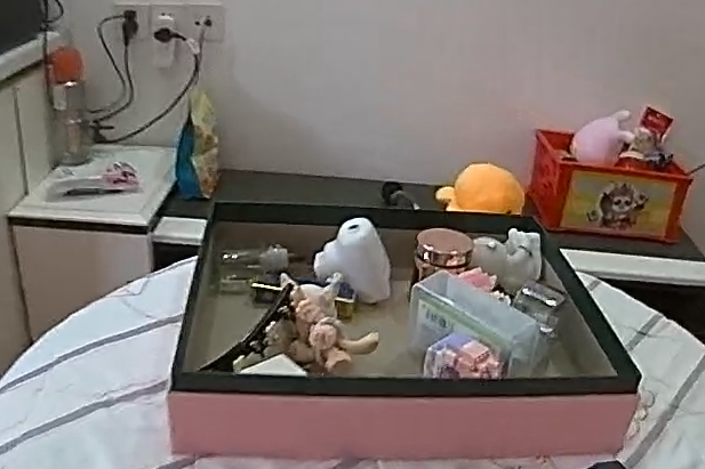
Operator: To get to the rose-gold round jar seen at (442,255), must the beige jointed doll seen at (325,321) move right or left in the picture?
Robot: right
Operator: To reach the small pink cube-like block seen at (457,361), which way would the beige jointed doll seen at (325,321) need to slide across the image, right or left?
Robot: right
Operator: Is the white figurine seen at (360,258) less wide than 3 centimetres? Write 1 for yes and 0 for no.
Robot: 0
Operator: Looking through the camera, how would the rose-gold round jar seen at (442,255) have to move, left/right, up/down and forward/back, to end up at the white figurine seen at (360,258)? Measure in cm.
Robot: left by 5.9, down by 0.2, forward by 2.0
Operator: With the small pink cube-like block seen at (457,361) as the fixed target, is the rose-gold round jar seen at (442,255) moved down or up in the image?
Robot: down
